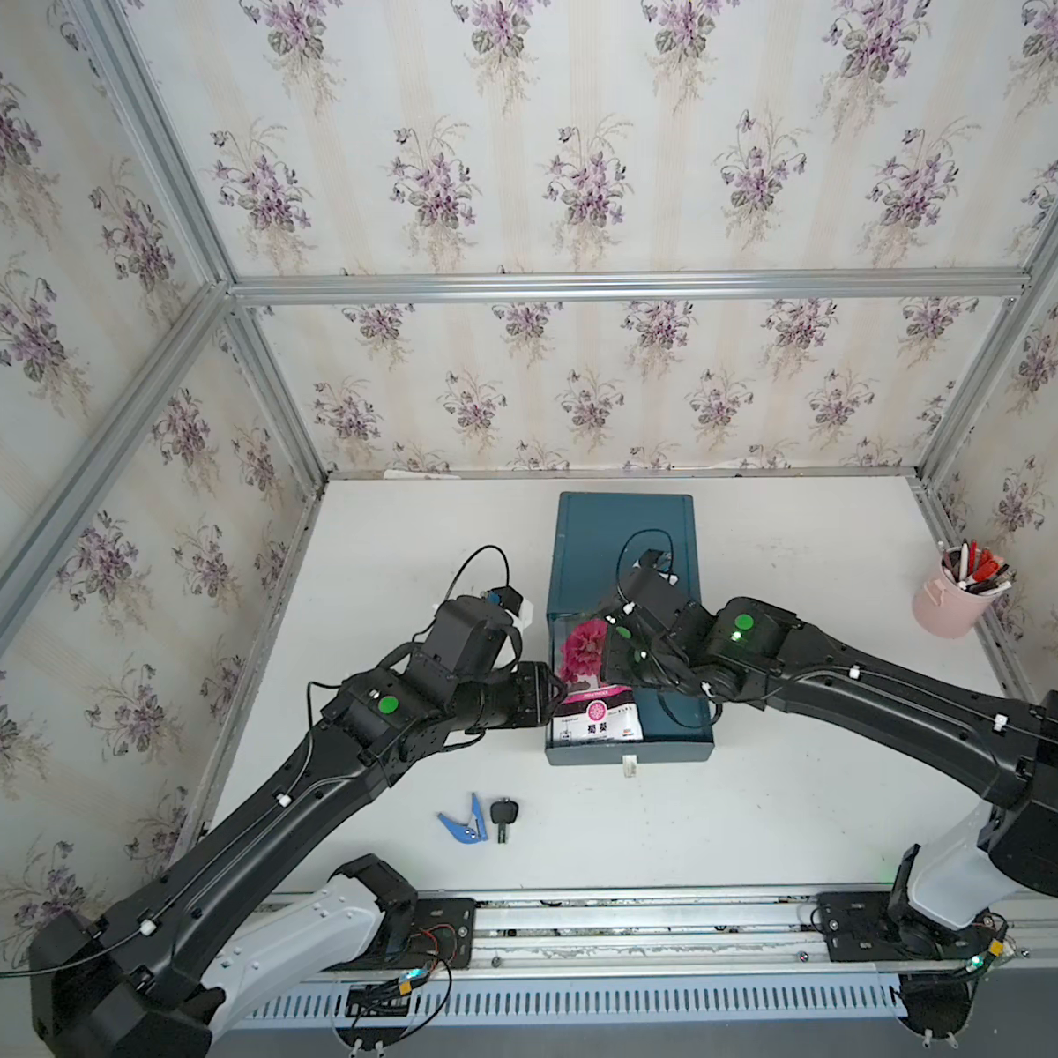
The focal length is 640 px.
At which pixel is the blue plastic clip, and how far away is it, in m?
(474, 831), 0.801 m
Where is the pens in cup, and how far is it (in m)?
(975, 571), 0.969 m
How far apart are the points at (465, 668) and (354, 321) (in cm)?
69.5
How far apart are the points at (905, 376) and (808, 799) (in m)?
0.720
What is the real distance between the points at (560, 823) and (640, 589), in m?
0.429
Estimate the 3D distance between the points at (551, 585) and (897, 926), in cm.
52.1
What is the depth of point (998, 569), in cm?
93.1
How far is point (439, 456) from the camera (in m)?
1.231
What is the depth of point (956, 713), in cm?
45.2
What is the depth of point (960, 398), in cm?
113.8
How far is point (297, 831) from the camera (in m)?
0.448
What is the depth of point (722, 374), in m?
1.123
